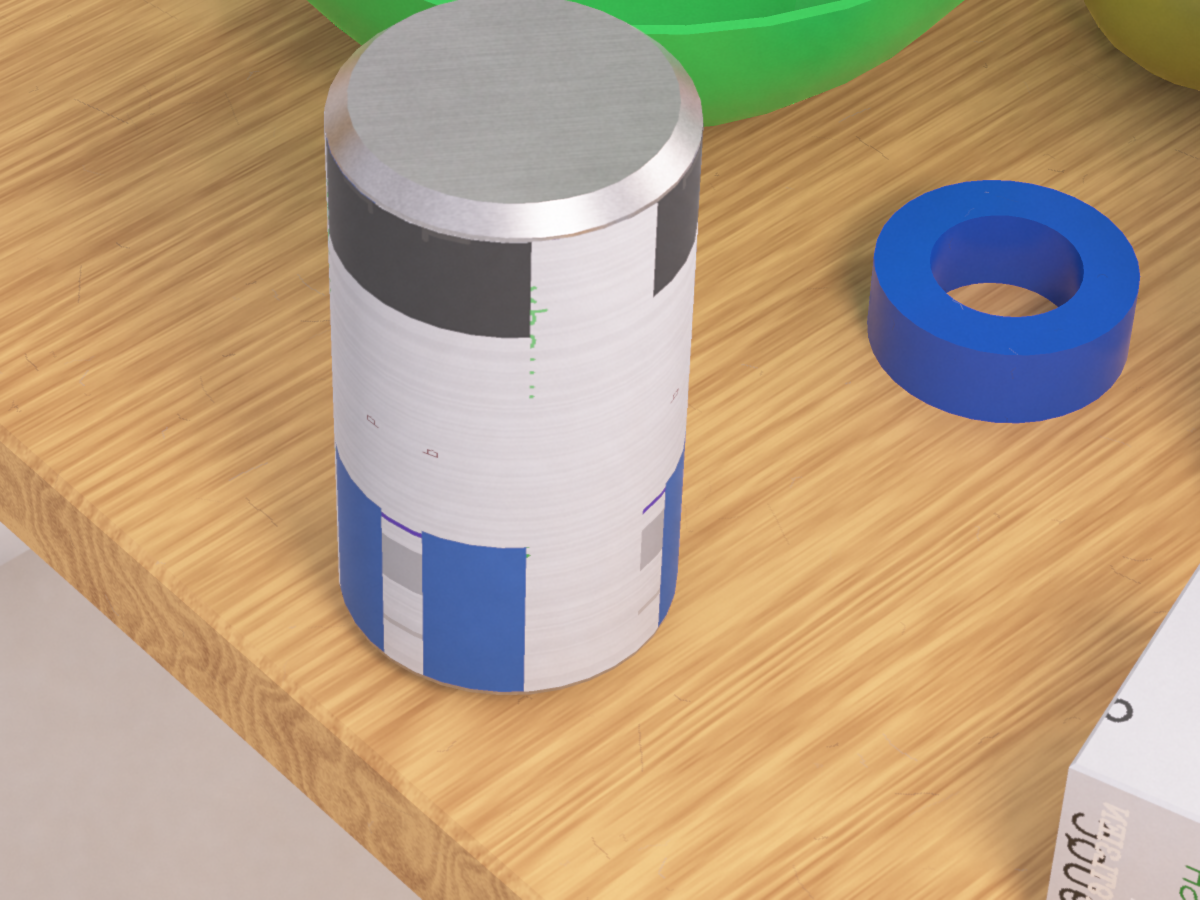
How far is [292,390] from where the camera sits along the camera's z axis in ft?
2.544

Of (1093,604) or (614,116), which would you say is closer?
(614,116)

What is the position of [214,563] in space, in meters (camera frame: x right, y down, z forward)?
(-0.076, 0.022, 0.739)

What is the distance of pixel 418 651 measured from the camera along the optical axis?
708mm

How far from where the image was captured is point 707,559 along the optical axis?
74.3 centimetres

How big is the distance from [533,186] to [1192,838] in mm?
158

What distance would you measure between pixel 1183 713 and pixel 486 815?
0.429ft

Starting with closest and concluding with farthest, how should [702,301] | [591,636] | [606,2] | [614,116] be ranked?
[614,116], [591,636], [702,301], [606,2]

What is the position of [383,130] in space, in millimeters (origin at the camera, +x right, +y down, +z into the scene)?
(-37, -55, 645)

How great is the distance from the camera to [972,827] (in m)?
0.695

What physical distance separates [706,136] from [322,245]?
0.092 meters

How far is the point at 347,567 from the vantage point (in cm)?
71.6

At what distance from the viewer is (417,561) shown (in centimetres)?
69.2

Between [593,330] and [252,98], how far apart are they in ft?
0.709

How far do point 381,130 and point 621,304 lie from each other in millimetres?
51

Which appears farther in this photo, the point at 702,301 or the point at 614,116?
the point at 702,301

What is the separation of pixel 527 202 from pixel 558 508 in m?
0.070

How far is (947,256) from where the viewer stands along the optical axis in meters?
0.794

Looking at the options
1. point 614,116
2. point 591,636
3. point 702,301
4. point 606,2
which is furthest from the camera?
point 606,2

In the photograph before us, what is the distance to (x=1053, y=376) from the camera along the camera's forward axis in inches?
30.17

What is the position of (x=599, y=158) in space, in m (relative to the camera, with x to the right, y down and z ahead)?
(0.000, -0.050, 0.641)

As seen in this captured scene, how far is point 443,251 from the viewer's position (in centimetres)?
63.6
